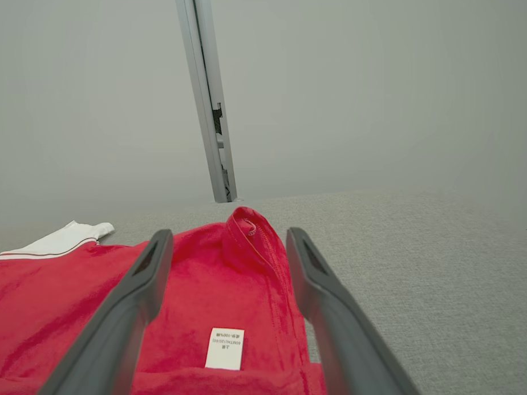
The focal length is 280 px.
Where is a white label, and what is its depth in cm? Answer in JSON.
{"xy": [227, 338], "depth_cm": 21.5}
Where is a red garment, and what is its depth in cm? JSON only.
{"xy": [16, 308], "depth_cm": 29.9}
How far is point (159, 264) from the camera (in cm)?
8.7
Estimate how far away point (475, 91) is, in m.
0.61
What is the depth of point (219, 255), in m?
0.31
